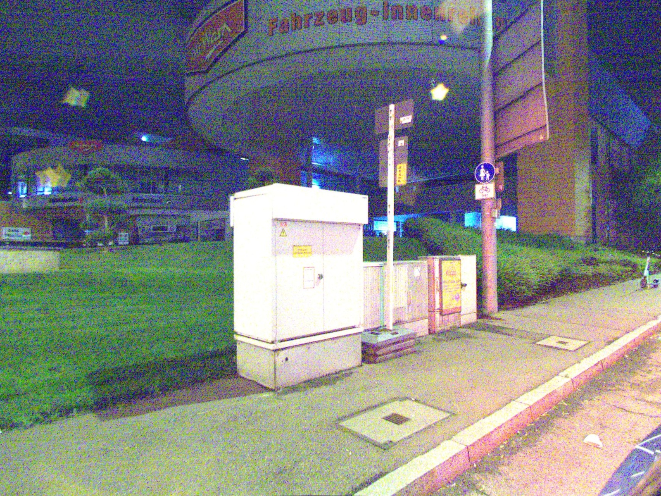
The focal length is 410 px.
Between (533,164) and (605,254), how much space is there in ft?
26.3

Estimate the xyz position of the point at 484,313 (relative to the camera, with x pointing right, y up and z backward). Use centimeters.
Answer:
(299, -122, -805)

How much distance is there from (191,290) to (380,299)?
3.45 metres

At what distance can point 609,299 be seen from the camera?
10618 mm

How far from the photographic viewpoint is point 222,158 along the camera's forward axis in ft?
173

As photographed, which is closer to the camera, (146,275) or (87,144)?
(146,275)

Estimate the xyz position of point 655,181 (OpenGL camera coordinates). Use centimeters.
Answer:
(2228, 442, -2869)

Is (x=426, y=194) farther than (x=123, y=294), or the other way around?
(x=426, y=194)

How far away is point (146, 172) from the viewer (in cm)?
5675

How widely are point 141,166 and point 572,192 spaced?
4466 cm

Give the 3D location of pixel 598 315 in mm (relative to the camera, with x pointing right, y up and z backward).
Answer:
(5220, -1255, -8146)

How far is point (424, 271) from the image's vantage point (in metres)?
6.32

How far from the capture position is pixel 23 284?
571cm

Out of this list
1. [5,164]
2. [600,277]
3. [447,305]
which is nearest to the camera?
[447,305]

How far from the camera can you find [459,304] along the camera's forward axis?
6.96 m

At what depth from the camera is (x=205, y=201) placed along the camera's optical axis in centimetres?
5111

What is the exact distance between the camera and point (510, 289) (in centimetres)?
918

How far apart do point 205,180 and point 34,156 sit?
71.5ft

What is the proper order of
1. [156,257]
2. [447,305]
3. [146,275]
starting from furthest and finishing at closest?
[156,257] → [146,275] → [447,305]

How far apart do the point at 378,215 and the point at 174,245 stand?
46.8 m

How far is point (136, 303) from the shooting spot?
590 centimetres

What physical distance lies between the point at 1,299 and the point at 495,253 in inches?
367
